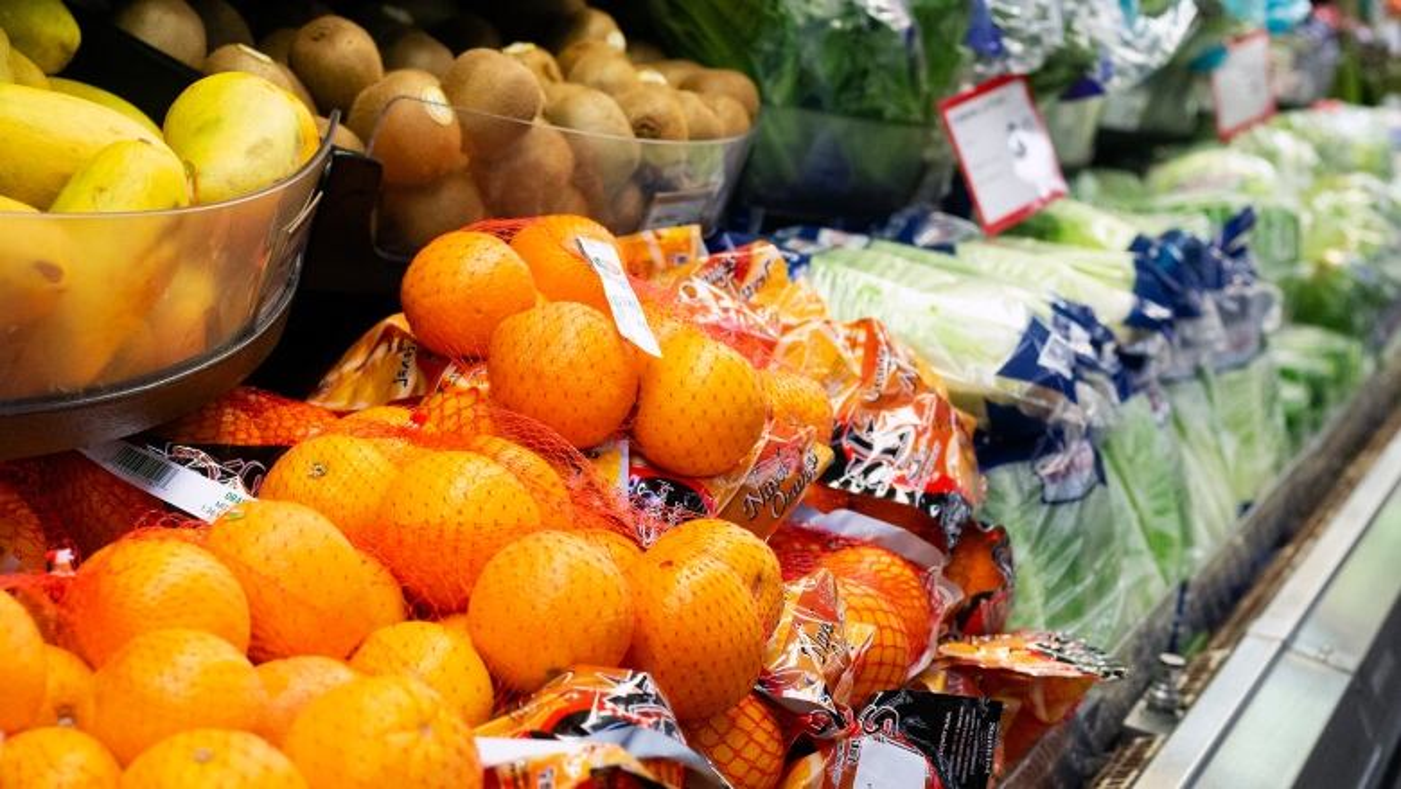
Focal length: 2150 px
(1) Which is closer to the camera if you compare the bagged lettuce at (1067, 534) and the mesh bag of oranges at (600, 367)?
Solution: The mesh bag of oranges, I think.
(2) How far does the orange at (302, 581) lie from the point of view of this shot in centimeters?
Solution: I'd estimate 88.9 centimetres.
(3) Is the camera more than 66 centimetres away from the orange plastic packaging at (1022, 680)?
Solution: yes
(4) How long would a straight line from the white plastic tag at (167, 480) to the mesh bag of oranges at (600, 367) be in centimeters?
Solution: My estimate is 20.7 centimetres.
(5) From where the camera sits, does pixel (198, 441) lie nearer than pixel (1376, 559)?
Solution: yes
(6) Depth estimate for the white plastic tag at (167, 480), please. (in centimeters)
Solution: About 96.5 centimetres.
